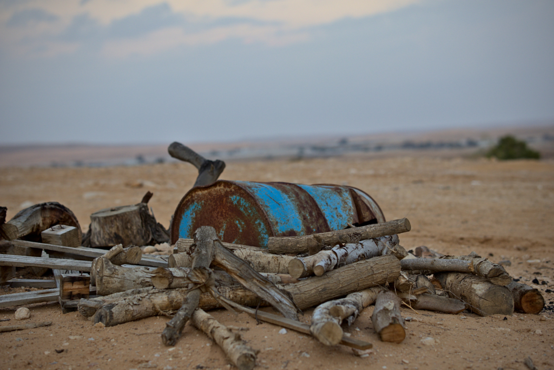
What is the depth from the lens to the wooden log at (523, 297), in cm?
369.9
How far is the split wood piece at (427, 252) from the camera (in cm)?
526.6
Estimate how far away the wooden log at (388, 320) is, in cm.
291.6
